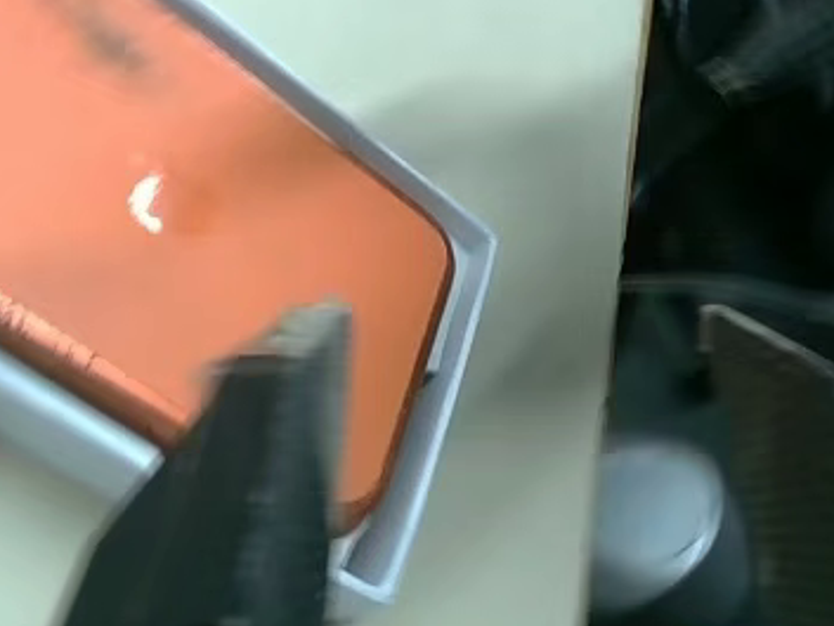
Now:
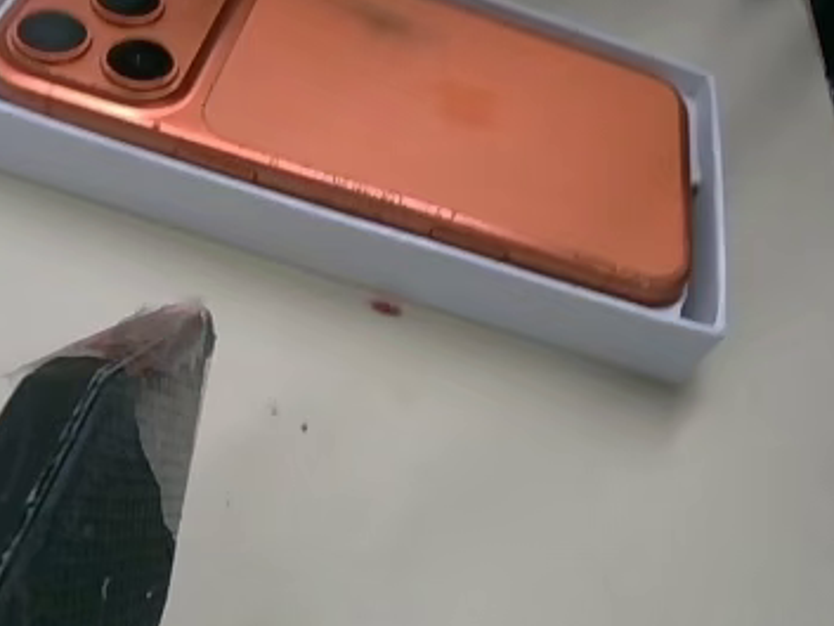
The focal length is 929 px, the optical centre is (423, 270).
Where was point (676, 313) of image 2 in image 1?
[344, 553]
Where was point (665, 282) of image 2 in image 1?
[345, 508]
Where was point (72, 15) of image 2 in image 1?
out of view
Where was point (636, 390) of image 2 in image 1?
hidden
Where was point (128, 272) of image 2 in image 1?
out of view
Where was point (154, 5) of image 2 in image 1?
out of view
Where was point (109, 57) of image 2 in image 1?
out of view
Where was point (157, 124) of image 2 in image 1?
out of view
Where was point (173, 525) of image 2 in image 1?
on the gripper
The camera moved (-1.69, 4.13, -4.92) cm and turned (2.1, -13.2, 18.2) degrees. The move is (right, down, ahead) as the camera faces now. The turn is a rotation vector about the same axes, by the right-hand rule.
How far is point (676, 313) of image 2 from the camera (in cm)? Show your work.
Match in image 1: (344, 553)
Lens distortion: small
With the camera's turn undone = (344, 553) rotated by (-2.1, 13.2, -18.2) degrees = (657, 572)
Shift in y = 572 - 313 = 259 px
Pixels from centre = 572 - 270 = 302 px
Depth = (focal length * move down - pixels from centre * move ahead) / shift = (929 * 4.13 - 302 * (-4.92)) / 259 = (3836.77 - (-1485.84)) / 259 = 5322.61 / 259 = 20.6 cm
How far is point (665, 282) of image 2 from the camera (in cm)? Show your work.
Match in image 1: (345, 508)
Lens distortion: small
With the camera's turn undone = (345, 508) rotated by (-2.1, 13.2, -18.2) degrees = (643, 527)
Shift in y = 527 - 282 = 245 px
Pixels from centre = 527 - 270 = 257 px
Depth = (focal length * move down - pixels from centre * move ahead) / shift = (929 * 4.13 - 257 * (-4.92)) / 245 = (3836.77 - (-1264.44)) / 245 = 5101.21 / 245 = 20.8 cm
